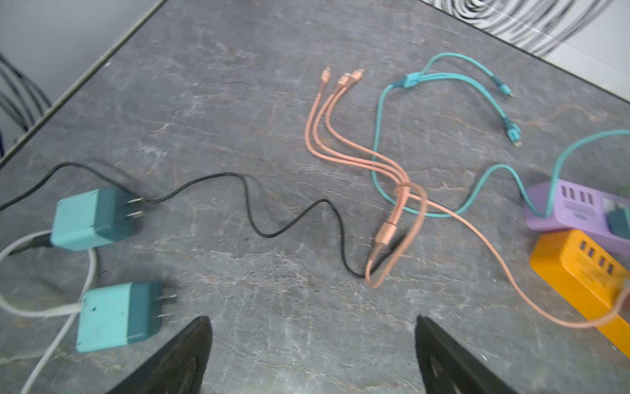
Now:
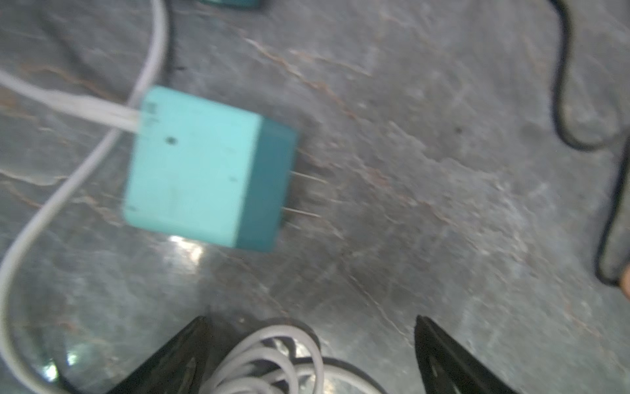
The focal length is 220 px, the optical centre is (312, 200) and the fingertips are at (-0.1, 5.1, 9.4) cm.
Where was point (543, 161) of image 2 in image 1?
[296, 233]
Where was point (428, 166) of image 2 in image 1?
[236, 262]
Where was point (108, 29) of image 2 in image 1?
[70, 269]
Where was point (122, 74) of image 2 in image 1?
[77, 285]
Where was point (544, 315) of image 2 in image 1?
[334, 310]
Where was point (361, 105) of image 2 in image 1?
[194, 250]
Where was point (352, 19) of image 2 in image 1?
[180, 217]
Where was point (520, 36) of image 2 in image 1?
[260, 189]
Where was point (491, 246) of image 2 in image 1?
[285, 286]
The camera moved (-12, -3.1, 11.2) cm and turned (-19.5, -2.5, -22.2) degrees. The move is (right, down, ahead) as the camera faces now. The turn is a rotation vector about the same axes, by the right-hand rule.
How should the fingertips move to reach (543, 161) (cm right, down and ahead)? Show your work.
Same point in image 1: (296, 233)
Lens distortion: small
Without the rotation = (296, 233) rotated by (19.5, 2.5, 22.2) degrees = (309, 152)
Shift in x = 309 - 543 = -234 px
Pixels from centre = 309 - 312 = -3 px
Depth = (focal length * move right - pixels from centre * move ahead) / shift = (220 * (-12) - (-3) * 11.2) / (-234) = (-2640 - (-33.6)) / (-234) = -2606.4 / (-234) = 11.1 cm
Right of the camera = (x - centre x) * depth / focal length = (543 - 312) * 11.1 / 220 = 11.7 cm
Down from the camera = (y - centre y) * depth / focal length = (161 - 200) * 11.1 / 220 = -2.0 cm
From the fingertips = (right, down, depth) - fingertips = (11.7, -2.0, 11.1) - (-0.1, 5.1, 9.4) = (11.8, -7.1, 1.7) cm
Would the fingertips close on that exact spot? no
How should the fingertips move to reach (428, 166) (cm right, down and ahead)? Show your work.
Same point in image 1: (236, 262)
Lens distortion: small
Without the rotation = (236, 262) rotated by (19.5, 2.5, 22.2) degrees = (244, 157)
Shift in x = 244 - 428 = -184 px
Pixels from centre = 244 - 312 = -68 px
Depth = (focal length * move right - pixels from centre * move ahead) / shift = (220 * (-12) - (-68) * 11.2) / (-184) = (-2640 - (-761.6)) / (-184) = -1878.4 / (-184) = 10.2 cm
Right of the camera = (x - centre x) * depth / focal length = (428 - 312) * 10.2 / 220 = 5.4 cm
Down from the camera = (y - centre y) * depth / focal length = (166 - 200) * 10.2 / 220 = -1.6 cm
From the fingertips = (right, down, depth) - fingertips = (5.4, -1.6, 10.2) - (-0.1, 5.1, 9.4) = (5.5, -6.7, 0.8) cm
Would the fingertips close on that exact spot? no
